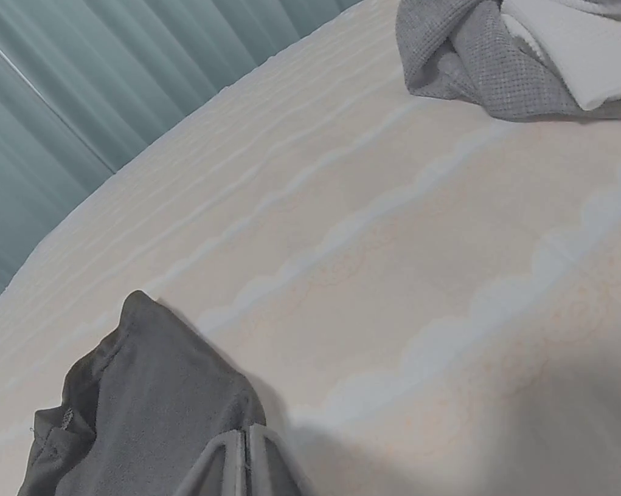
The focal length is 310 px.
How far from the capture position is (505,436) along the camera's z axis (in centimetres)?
7.3

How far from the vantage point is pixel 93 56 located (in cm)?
97.4

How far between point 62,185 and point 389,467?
1.71 meters

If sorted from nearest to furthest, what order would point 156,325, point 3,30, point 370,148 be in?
point 156,325
point 370,148
point 3,30

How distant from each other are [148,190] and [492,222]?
47.1 centimetres

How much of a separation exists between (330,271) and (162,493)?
117 mm

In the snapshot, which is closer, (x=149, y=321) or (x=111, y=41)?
(x=149, y=321)

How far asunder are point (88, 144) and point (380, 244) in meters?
1.51

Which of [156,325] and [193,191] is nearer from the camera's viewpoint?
[156,325]

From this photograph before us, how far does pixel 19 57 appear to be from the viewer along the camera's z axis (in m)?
0.85

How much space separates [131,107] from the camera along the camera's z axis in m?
1.14

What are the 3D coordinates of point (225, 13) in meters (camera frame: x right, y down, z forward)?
(-0.285, -0.922, 1.045)

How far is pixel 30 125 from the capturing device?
3.362 feet

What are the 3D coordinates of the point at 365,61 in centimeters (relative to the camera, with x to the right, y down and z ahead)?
(7.3, -22.1, 35.4)

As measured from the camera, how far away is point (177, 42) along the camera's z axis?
3.453 ft

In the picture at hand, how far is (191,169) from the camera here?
0.39m

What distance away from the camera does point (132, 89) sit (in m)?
1.10

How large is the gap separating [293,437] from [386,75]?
0.31 m

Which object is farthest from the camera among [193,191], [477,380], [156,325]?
[193,191]

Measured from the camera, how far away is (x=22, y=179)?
3.744ft

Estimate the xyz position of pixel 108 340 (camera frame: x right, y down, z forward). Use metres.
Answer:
(-0.130, 0.061, 0.173)

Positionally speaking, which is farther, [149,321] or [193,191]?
[193,191]

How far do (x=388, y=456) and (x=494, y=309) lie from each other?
5.7cm
